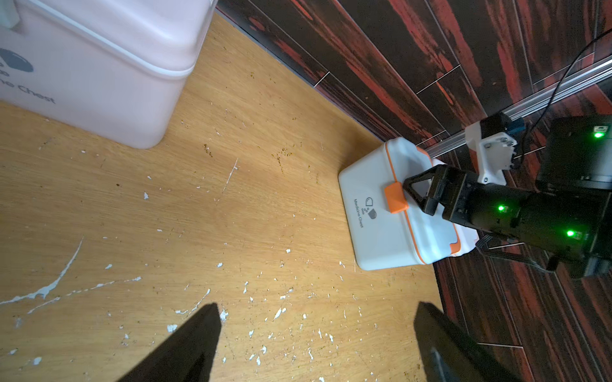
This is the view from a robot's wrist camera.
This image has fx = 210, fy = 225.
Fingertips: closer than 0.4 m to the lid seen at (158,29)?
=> Yes.
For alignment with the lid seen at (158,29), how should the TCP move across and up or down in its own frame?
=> 0.100 m to the left; 0.114 m up.
